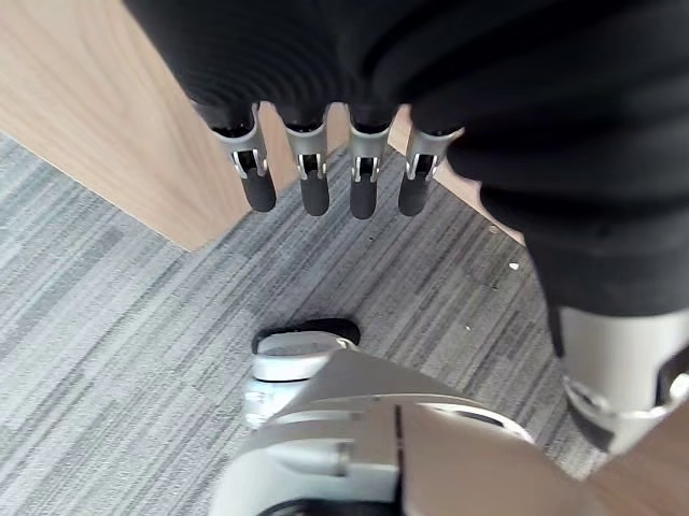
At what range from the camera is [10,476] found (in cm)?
50.4

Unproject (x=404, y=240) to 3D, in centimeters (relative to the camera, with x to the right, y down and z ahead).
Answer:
(9.8, -5.6, 64.7)

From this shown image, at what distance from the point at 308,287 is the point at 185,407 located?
28.7 cm

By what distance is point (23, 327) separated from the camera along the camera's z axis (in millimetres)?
546

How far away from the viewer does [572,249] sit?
0.170 feet

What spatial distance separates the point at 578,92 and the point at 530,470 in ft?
0.264

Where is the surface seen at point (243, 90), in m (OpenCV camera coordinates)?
(-0.024, -0.038, 0.071)

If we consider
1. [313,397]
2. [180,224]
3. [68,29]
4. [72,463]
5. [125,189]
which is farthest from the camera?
[72,463]

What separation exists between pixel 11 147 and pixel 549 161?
35.03 inches

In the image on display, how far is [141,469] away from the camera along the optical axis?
529 millimetres

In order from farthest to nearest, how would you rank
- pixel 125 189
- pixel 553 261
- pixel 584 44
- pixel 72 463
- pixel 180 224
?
pixel 72 463, pixel 180 224, pixel 125 189, pixel 553 261, pixel 584 44

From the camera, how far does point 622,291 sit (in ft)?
0.161

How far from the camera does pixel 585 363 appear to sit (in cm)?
6.1

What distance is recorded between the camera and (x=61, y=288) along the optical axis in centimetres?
56.4

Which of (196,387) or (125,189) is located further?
(196,387)

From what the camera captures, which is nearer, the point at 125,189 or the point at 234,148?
the point at 234,148

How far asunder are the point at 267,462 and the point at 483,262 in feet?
2.095

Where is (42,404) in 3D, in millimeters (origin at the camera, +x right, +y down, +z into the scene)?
(-510, 222, 529)

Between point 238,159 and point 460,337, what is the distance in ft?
1.900

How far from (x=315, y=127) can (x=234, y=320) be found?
528 mm

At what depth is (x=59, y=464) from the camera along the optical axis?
51.6 centimetres

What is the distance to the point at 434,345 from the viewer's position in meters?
0.614
